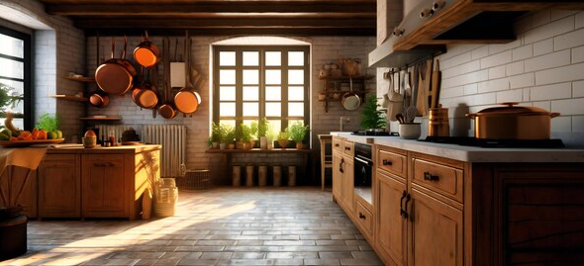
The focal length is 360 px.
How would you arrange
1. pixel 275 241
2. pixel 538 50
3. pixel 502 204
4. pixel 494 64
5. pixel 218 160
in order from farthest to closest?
pixel 218 160 → pixel 275 241 → pixel 494 64 → pixel 538 50 → pixel 502 204

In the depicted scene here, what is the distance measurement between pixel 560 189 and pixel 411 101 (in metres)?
2.34

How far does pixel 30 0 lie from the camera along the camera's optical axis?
5232 millimetres

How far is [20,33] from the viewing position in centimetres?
551

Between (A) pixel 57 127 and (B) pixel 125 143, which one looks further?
(A) pixel 57 127

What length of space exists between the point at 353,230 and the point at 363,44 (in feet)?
13.6

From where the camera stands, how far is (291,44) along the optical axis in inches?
275

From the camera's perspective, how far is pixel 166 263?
2761 millimetres

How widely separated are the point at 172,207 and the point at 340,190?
79.3 inches

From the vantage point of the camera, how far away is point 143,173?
4229 millimetres

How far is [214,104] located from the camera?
23.1 ft

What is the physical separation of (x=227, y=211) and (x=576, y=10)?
12.7ft

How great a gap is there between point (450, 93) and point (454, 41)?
30.1 inches

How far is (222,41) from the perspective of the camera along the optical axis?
677 cm

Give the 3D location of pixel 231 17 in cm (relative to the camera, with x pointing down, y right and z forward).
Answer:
(-198, -104, 616)

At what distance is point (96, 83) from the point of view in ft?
20.9

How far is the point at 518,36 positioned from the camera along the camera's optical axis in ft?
7.21

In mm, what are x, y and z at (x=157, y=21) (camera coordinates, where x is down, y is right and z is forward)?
(-1964, -2355, 6333)

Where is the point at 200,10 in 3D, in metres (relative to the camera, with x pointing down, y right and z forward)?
(-1.89, -1.41, 5.55)

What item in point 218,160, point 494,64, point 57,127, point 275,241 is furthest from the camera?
point 218,160

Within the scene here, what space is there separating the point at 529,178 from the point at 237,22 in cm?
561

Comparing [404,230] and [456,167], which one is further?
[404,230]

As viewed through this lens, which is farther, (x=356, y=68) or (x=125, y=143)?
(x=356, y=68)
